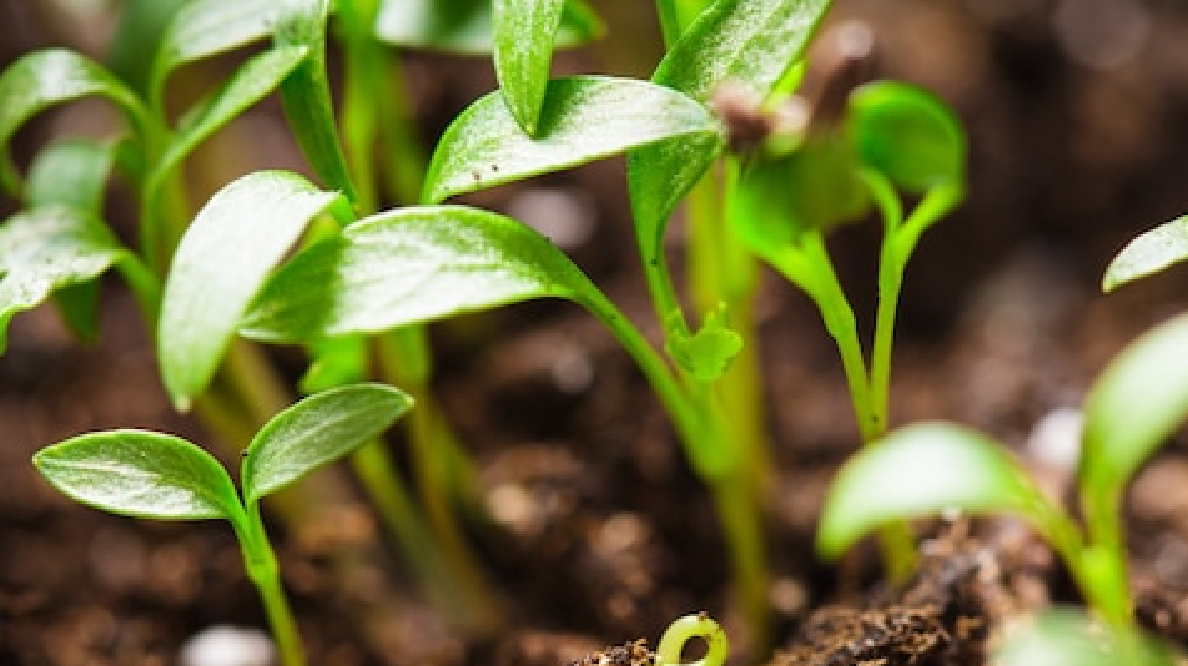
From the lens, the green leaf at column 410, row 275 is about 0.121 m away.
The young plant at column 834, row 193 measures 0.014 m across.
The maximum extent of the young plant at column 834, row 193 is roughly 0.033 m.
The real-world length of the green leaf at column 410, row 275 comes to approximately 0.017 m.
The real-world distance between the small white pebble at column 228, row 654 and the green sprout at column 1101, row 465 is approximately 0.066 m.
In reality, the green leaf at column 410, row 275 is 0.006 m wide.
